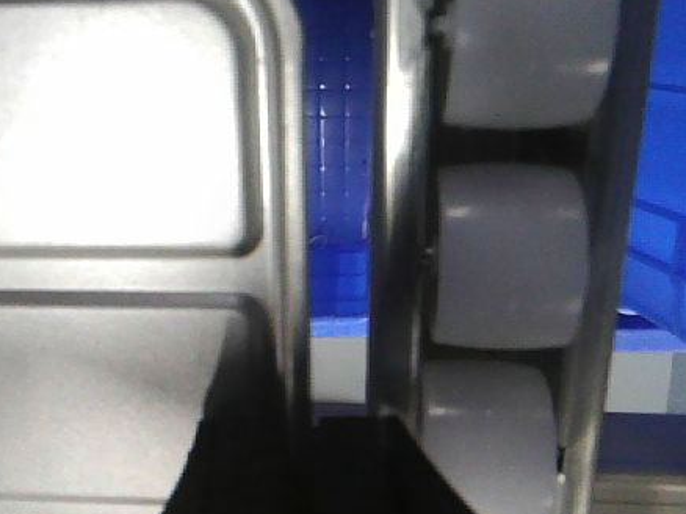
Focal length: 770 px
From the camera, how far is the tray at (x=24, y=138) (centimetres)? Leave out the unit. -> 10.7
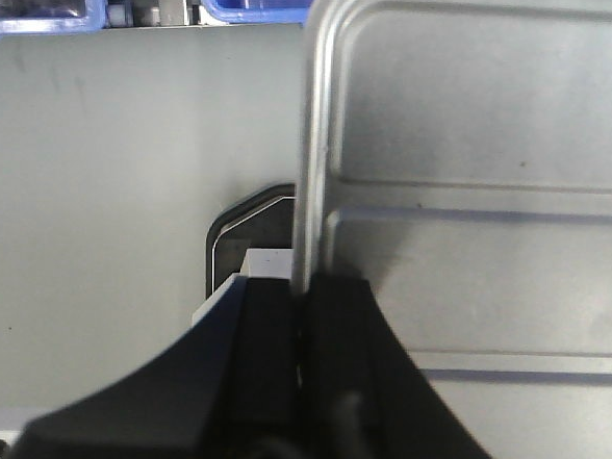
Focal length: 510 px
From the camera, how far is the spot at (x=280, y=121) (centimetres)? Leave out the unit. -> 101.3
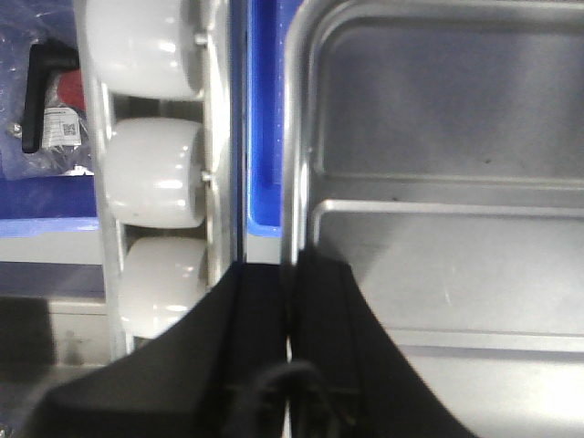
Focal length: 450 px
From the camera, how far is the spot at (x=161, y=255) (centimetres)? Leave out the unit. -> 14.2
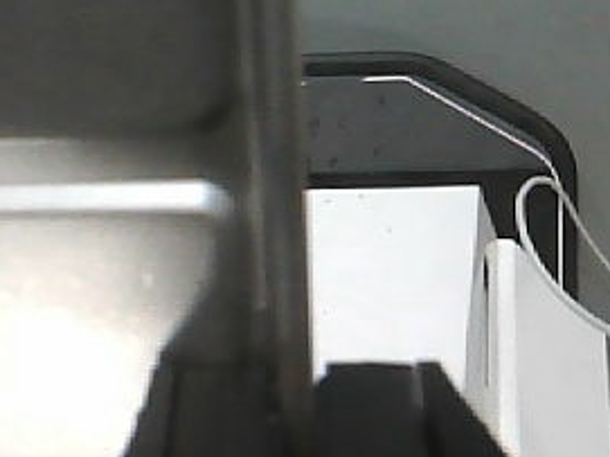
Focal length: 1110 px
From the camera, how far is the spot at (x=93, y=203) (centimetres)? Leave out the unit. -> 12.7
